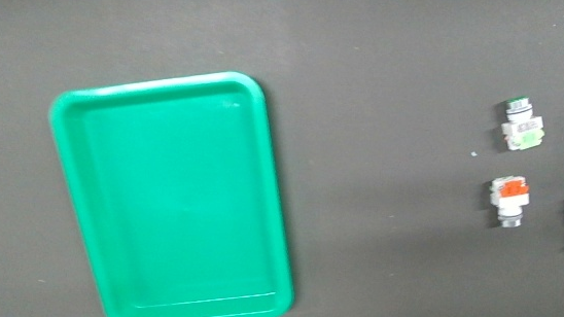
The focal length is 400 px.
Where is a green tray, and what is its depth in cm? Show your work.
Position in the image: (166, 159)
Edges: (78, 218), (277, 189)
Apparent size = sqrt((277 - 78)**2 + (218 - 189)**2) = 201 px
True size ~ 26.3 cm
Depth = focal length * true size / apparent size = 400 * 26.3 / 201 = 52.3 cm
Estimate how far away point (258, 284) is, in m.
0.571
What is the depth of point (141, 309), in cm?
57.8
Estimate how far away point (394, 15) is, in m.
0.480
